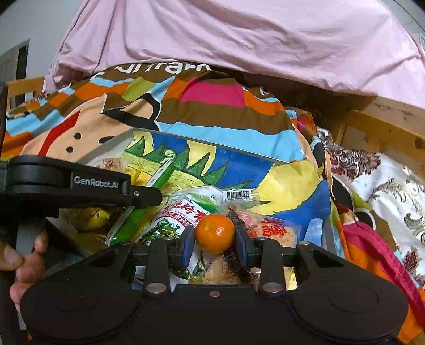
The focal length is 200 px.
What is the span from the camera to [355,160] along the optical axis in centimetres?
32.7

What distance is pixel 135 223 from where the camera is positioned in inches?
7.00

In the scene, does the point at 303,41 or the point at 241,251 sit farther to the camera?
the point at 303,41

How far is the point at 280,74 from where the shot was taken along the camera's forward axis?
46.3 centimetres

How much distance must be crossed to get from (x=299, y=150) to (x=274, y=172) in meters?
0.098

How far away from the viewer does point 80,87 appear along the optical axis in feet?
1.233

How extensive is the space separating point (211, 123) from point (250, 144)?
9.3cm

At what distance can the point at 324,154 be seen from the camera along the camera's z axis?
0.329 metres

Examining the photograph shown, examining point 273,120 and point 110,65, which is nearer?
point 273,120

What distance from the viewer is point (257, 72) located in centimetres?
48.3

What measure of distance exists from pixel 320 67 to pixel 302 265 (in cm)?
56.2

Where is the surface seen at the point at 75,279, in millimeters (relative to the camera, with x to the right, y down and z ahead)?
(-49, 34, 51)

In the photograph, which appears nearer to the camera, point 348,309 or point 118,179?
point 348,309

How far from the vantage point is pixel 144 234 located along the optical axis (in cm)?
18.1

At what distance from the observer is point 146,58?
1.621 feet

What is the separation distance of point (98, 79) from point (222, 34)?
378 millimetres

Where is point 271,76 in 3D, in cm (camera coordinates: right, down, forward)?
(16.5, -31.3, 50.6)
